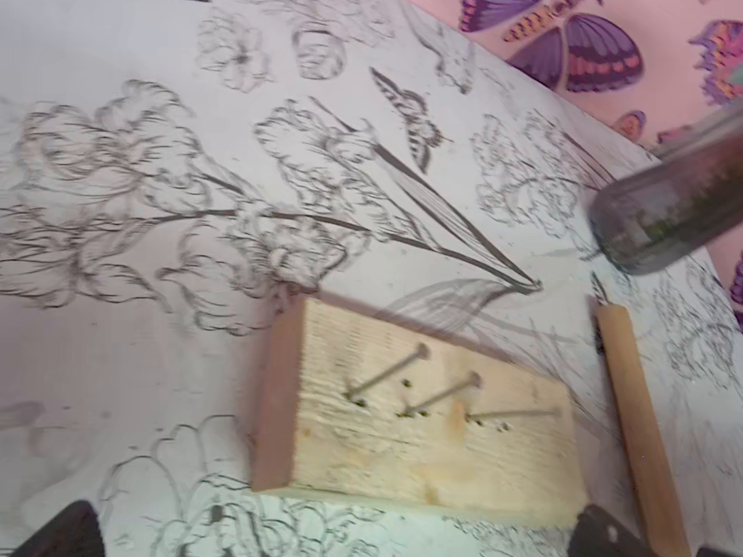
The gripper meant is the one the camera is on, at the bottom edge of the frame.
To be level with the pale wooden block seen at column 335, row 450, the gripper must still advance 9 cm.
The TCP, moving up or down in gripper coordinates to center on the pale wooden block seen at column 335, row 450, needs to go 7 cm down.
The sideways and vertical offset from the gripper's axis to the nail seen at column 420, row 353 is 4 cm to the right and 7 cm down.
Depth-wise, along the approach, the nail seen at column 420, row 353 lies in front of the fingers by 15 cm.
